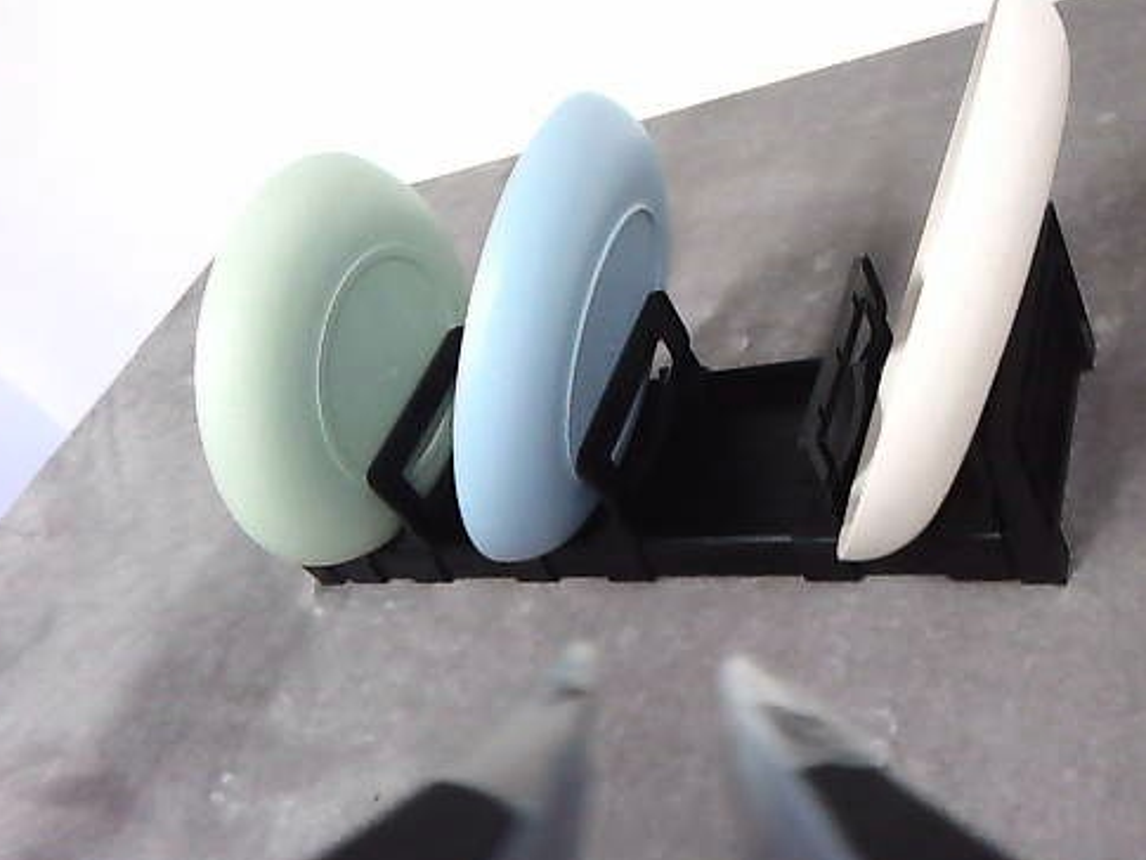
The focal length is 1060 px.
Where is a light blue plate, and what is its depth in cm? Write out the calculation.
Location: (577, 244)
Opposite edges: (485, 553), (622, 109)
Apparent size = √((622 - 485)² + (553 - 109)²) = 465 px
Real size ≈ 18.2 cm
Depth = focal length × real size / apparent size = 1060 × 18.2 / 465 = 41.5 cm
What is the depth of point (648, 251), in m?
0.466
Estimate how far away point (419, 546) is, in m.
0.538
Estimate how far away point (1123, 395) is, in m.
0.424
